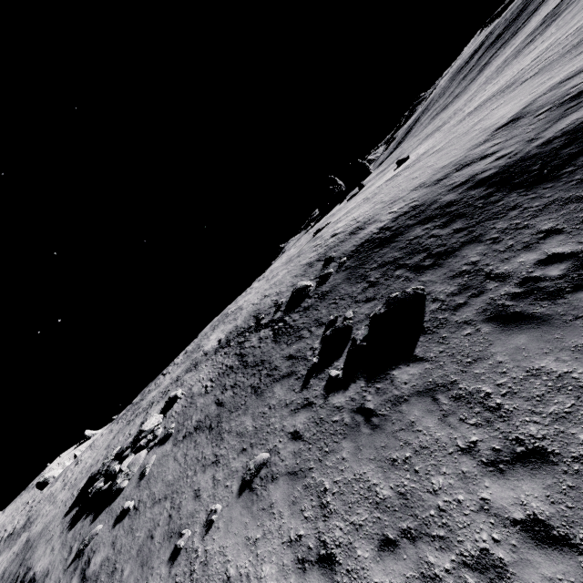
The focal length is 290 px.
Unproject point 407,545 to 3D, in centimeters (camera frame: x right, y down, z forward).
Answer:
(195, 426, 489)

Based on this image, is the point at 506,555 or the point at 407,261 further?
the point at 407,261

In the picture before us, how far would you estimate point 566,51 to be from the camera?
17.7 metres

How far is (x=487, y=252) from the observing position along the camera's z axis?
8789 millimetres

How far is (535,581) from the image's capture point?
368 centimetres

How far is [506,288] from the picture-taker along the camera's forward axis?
24.1 ft

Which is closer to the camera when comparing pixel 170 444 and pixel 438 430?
pixel 438 430

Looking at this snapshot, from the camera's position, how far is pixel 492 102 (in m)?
22.8

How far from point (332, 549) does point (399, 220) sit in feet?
45.9

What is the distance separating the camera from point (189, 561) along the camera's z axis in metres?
7.78

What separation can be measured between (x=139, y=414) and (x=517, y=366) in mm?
25033

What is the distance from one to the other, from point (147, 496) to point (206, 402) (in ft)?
14.6

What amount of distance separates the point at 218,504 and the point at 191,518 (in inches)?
45.1

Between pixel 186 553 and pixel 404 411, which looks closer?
pixel 404 411

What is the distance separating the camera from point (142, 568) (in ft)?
28.6

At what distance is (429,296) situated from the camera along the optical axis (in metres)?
9.27

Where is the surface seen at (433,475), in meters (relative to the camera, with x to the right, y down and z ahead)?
(2.63, 3.43, 5.42)

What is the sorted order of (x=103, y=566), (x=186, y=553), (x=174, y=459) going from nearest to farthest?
(x=186, y=553) → (x=103, y=566) → (x=174, y=459)

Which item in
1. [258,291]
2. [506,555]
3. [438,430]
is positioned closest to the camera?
[506,555]

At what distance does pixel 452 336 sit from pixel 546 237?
360cm

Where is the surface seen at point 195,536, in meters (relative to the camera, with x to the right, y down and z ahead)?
(-2.75, 7.02, 8.34)

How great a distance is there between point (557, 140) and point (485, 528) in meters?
12.6

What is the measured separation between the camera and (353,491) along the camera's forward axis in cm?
628
